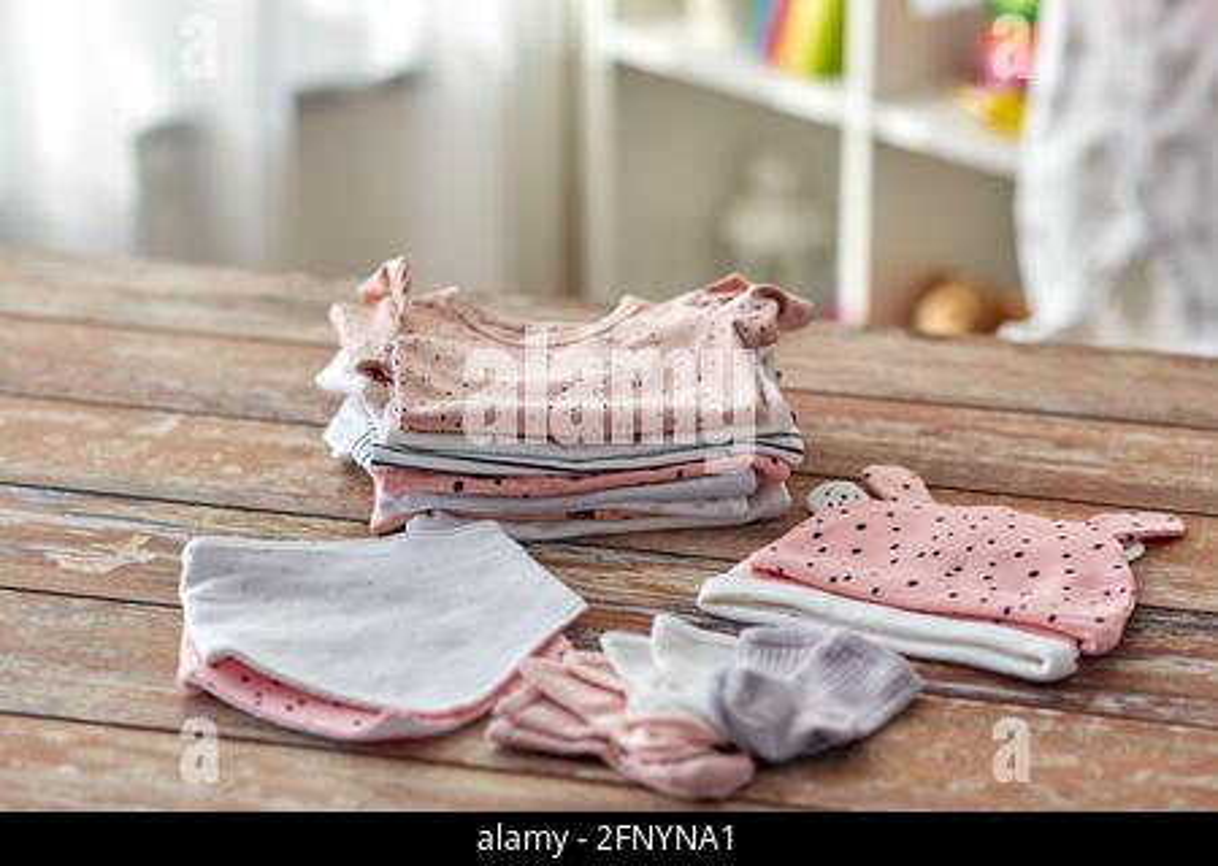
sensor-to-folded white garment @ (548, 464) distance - 1.7 m.
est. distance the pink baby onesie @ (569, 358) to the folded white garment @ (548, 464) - 0.1 m.
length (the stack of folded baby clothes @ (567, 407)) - 0.2 m.
